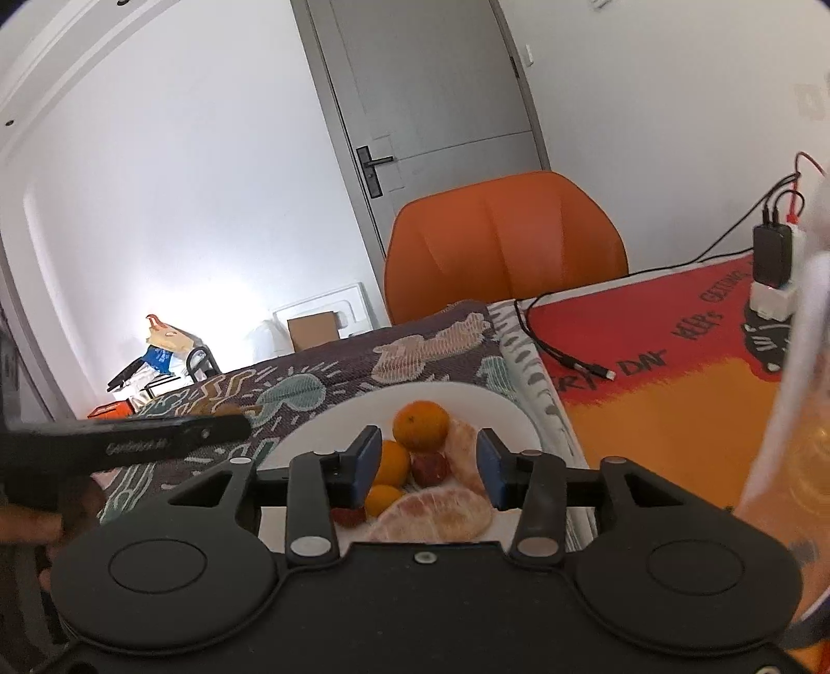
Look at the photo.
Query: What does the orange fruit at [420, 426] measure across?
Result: 4.0 cm
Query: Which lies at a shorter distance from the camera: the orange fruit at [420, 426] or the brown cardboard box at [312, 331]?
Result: The orange fruit
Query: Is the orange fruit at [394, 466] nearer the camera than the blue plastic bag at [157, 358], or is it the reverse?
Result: The orange fruit
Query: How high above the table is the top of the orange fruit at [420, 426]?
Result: 4.5 cm
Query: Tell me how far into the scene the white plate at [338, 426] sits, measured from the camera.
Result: 30.6 cm
